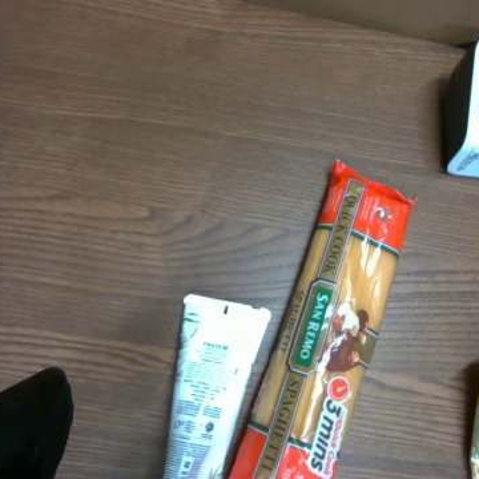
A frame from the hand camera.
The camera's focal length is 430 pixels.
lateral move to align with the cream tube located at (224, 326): 5.9 centimeters to the left
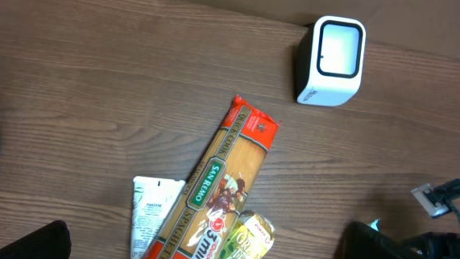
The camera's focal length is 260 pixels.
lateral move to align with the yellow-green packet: 6.0 centimeters to the right
